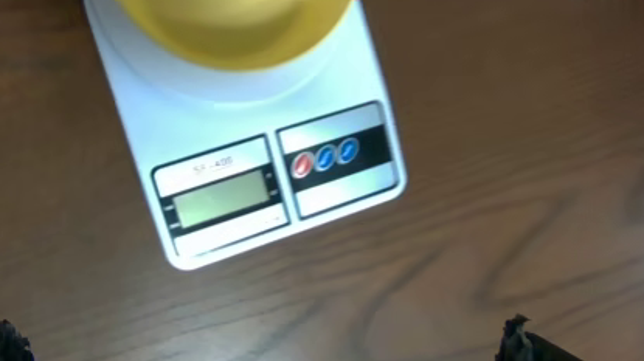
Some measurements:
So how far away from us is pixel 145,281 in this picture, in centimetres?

28.3 centimetres.

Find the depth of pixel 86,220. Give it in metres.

0.273 metres.

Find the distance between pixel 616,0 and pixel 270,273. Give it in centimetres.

32.4 centimetres.

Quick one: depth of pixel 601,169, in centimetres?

38.8 centimetres.

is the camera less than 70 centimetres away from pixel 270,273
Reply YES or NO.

YES.

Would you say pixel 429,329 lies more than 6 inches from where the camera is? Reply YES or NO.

YES.

